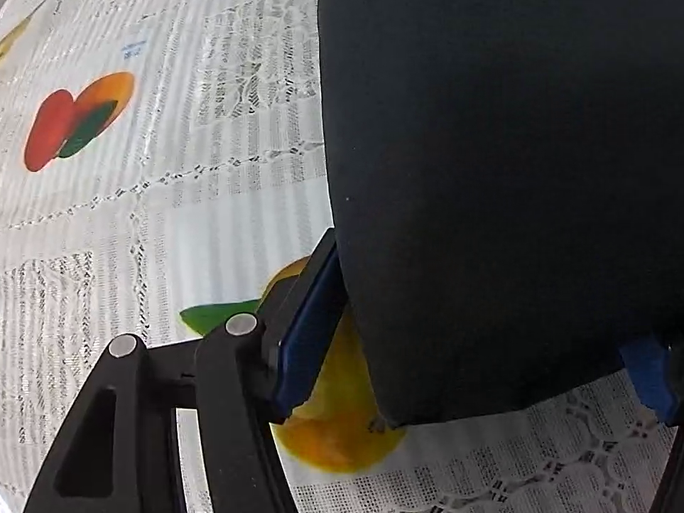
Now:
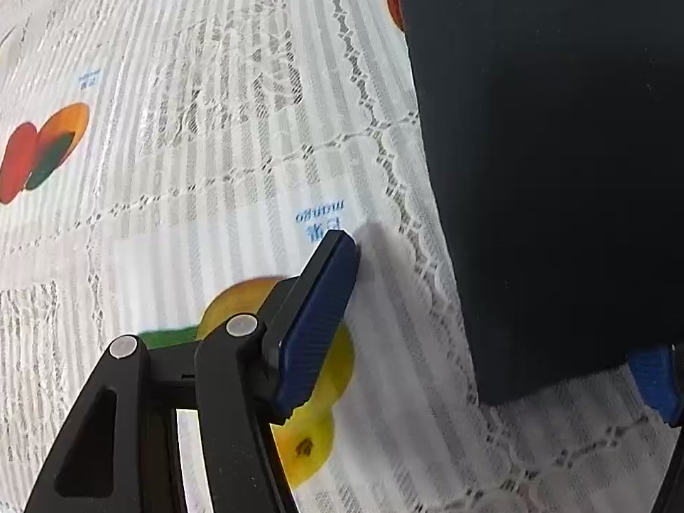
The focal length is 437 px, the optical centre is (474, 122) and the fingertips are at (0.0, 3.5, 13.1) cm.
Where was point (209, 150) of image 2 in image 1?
[274, 123]
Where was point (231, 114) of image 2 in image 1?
[297, 88]
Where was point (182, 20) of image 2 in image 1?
out of view
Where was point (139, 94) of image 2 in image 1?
[192, 66]
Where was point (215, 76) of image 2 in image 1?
[277, 51]
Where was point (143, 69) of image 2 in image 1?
[195, 42]
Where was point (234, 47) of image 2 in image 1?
[296, 24]
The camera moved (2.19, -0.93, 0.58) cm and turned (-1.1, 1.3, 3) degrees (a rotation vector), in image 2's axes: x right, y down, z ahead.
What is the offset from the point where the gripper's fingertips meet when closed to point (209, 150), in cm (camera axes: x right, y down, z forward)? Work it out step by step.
Match in image 1: (274, 123)
Lens distortion: too large to triangulate
Estimated depth: about 14.2 cm
Right of the camera: about -9.9 cm
Down from the camera: about 1.1 cm
From the fingertips = (right, down, depth) - fingertips = (-9.9, 1.1, 14.2) - (0.0, 3.5, 13.1) = (-9.9, -2.4, 1.1) cm
Would the fingertips close on that exact spot? no
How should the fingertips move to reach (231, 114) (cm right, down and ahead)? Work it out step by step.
Match in image 1: (297, 88)
Lens distortion: too large to triangulate
Estimated depth: about 15.3 cm
Right of the camera: about -9.5 cm
Down from the camera: about -0.3 cm
From the fingertips = (right, down, depth) - fingertips = (-9.5, -0.3, 15.3) - (0.0, 3.5, 13.1) = (-9.5, -3.8, 2.2) cm
Would the fingertips close on that exact spot? no
